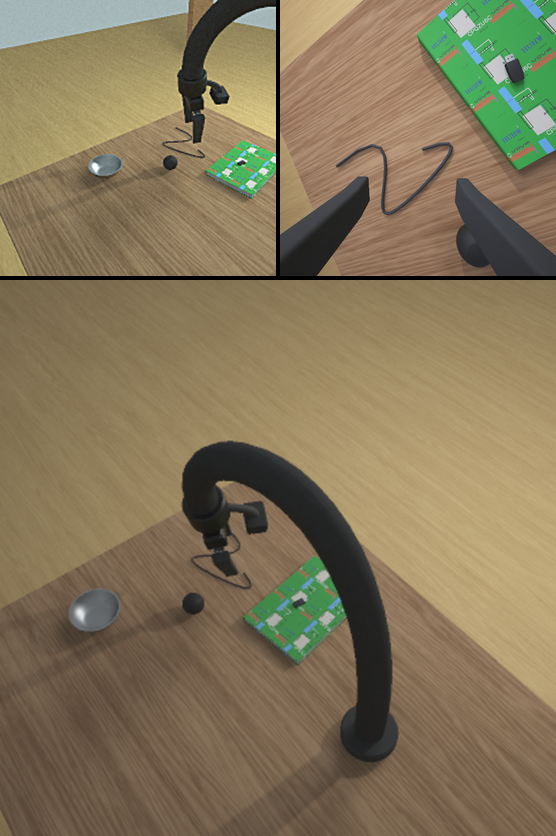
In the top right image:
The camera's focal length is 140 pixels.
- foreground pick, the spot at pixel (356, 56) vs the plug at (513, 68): plug at (513, 68)
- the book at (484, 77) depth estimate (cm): 15
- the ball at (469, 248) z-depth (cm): 14
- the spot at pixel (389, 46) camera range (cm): 19
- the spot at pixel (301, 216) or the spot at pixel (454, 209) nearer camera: spot at pixel (454, 209)
